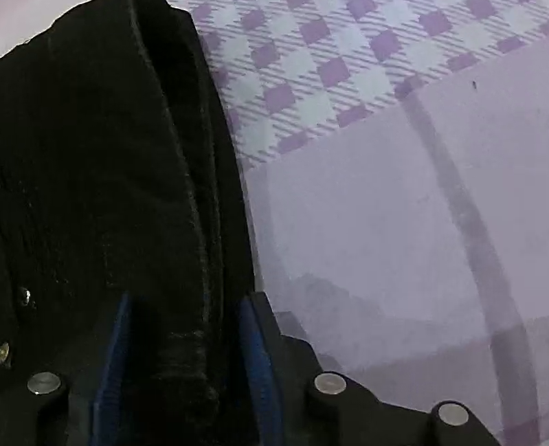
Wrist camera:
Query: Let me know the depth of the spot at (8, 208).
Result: around 0.148 meters
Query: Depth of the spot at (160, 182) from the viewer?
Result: around 0.129 meters
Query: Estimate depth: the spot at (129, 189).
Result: around 0.131 meters
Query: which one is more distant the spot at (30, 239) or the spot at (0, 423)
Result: the spot at (30, 239)
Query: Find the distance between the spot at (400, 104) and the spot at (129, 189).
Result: around 0.105 meters
